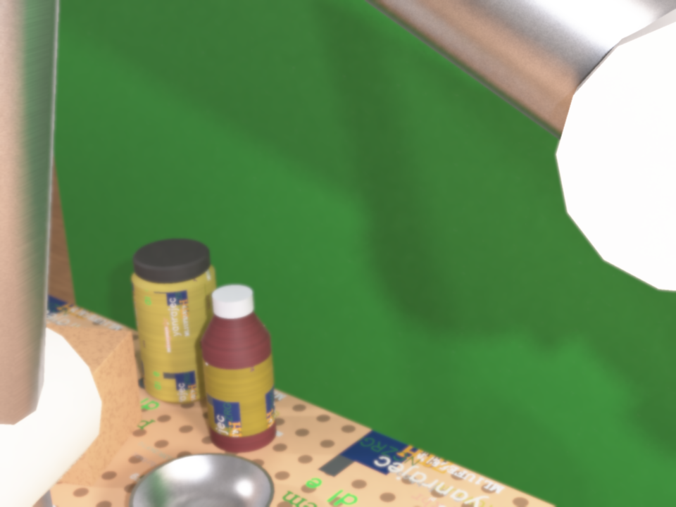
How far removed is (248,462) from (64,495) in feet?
0.46

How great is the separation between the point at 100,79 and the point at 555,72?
0.85m

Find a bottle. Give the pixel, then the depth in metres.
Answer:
(238,374), 0.779 metres

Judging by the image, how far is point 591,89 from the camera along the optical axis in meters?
0.35

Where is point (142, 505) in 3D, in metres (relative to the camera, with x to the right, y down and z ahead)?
(-0.135, 0.174, 0.723)

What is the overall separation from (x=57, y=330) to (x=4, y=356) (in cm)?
34.3

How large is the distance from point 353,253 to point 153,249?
0.21 meters

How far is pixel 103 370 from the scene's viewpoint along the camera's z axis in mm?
777

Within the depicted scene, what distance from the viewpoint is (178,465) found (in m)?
0.76

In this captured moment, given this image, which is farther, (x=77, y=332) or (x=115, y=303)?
(x=115, y=303)

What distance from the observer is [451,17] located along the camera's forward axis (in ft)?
1.21

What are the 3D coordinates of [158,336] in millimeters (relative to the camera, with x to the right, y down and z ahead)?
(-145, 68, 846)

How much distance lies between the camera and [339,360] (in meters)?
1.04

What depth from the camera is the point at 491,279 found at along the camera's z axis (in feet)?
2.91

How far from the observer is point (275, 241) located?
41.19 inches

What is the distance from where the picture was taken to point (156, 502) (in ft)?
2.42

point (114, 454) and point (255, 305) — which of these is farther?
point (255, 305)

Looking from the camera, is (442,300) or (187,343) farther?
(442,300)
